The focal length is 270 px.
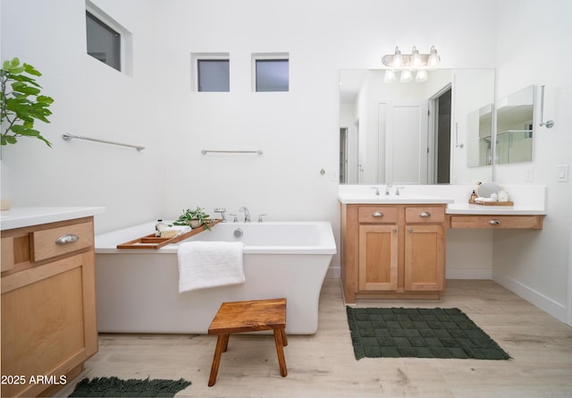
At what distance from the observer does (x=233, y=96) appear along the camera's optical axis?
8.92 ft

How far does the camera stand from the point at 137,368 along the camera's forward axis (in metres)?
1.47

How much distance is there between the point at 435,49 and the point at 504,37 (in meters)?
0.59

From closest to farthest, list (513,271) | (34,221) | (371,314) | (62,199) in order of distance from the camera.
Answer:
(34,221), (62,199), (371,314), (513,271)

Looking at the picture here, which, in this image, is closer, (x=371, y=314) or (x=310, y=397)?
(x=310, y=397)

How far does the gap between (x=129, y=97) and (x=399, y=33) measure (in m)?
2.58

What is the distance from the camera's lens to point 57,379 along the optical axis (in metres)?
1.17

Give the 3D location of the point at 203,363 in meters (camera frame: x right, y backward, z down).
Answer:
(-0.46, -1.50, 0.91)

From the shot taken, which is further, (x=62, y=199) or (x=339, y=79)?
(x=339, y=79)

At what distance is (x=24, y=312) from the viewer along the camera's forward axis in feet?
3.37

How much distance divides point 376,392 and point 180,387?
950 millimetres

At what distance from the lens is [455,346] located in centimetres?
162

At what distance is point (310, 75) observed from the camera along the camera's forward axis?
8.79 feet

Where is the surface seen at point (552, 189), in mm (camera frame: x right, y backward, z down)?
(1989, -2012, -73)

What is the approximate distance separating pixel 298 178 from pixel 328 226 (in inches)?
23.9

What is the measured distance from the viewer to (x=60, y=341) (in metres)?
1.17

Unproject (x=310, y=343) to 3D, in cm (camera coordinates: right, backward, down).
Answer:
(15, -167, 89)

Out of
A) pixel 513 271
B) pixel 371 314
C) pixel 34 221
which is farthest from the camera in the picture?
pixel 513 271

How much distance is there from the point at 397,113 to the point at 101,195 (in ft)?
8.90

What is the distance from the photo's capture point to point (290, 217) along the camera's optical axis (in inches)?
110

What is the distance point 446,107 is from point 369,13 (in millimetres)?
1186

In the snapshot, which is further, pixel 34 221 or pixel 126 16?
pixel 126 16

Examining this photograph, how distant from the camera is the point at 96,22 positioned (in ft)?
6.86
